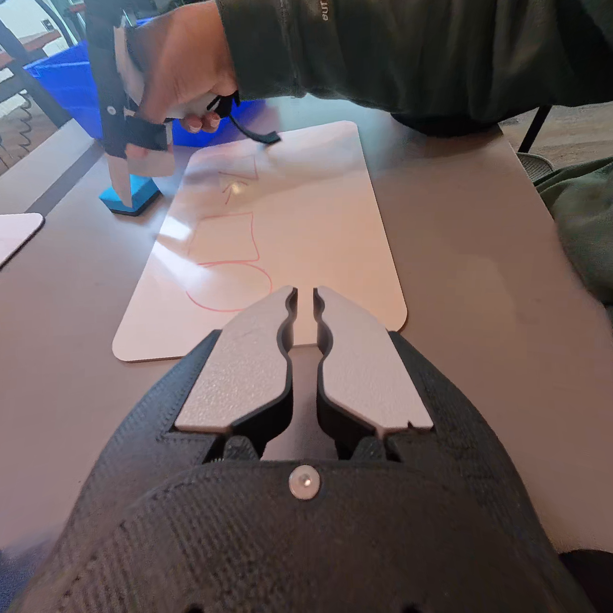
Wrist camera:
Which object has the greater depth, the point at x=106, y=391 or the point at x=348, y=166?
The point at x=348, y=166

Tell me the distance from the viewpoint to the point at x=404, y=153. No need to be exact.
11 inches

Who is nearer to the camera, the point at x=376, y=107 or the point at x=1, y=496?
The point at x=1, y=496

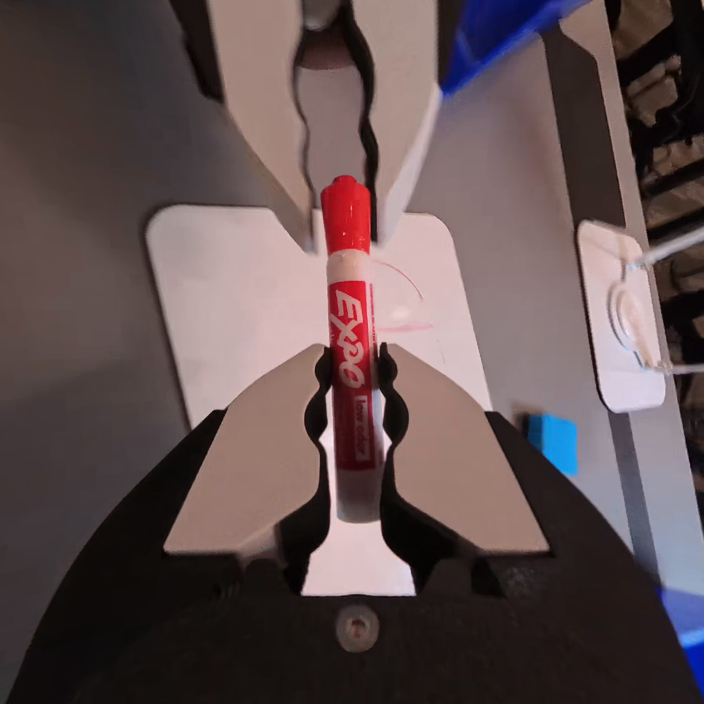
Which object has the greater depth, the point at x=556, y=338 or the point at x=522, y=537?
The point at x=556, y=338

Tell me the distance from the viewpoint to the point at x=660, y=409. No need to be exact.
18 inches

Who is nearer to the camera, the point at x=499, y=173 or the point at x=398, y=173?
The point at x=398, y=173

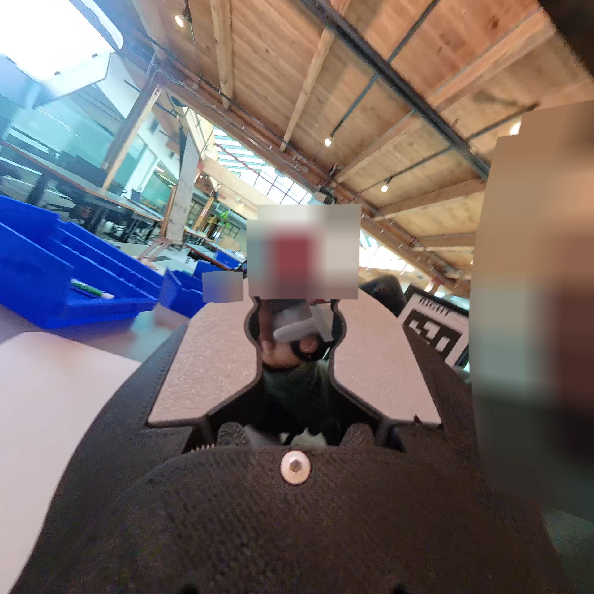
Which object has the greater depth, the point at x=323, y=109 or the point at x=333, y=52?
The point at x=323, y=109

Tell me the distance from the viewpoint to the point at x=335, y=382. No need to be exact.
3 inches

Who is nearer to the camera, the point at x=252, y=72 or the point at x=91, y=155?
The point at x=252, y=72

